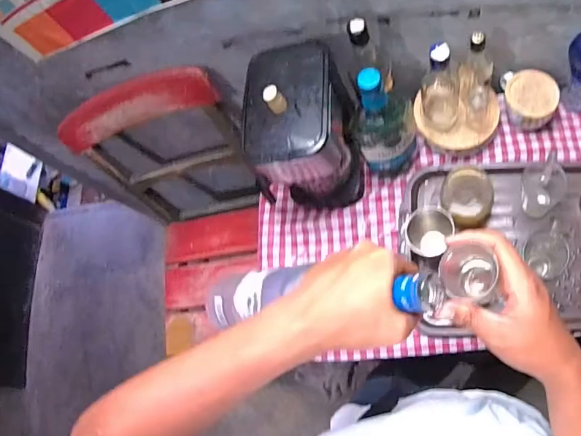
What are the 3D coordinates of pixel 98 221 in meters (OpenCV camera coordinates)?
(-0.929, 0.007, 2.006)

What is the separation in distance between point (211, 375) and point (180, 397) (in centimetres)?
3.3

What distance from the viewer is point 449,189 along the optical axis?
70.0 cm

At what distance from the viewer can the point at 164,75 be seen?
0.828m

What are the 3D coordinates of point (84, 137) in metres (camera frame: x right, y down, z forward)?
(-0.493, -0.181, 0.959)

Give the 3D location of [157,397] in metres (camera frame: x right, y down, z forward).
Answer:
(-0.118, 0.140, 0.339)

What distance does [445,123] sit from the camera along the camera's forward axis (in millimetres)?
756

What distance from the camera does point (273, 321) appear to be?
34.1 cm

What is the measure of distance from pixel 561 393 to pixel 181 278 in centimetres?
108.8

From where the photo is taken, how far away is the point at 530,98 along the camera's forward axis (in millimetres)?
691

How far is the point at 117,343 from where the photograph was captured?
73.57 inches

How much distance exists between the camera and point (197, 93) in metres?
0.881

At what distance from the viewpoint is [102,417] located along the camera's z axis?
344mm

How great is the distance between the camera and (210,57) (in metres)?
0.795

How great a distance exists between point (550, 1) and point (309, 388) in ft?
4.284
